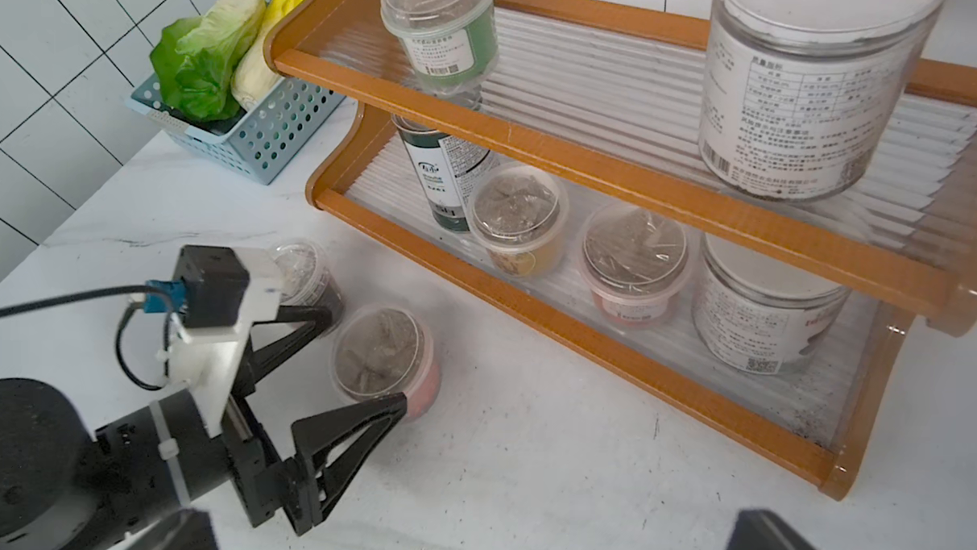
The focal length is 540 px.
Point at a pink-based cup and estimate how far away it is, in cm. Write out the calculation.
Position in the image: (382, 354)
Edges: (335, 340), (439, 371)
Size in pixels = √((439 − 335)² + (371 − 340)²) = 109 px
Physical size ≈ 8.4 cm
Distance from the camera = focal length × physical size ÷ size in pixels = 540 × 8.4 ÷ 109 = 41.6 cm
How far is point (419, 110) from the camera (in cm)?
38.5
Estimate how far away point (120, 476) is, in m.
0.271
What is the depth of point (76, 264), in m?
0.634
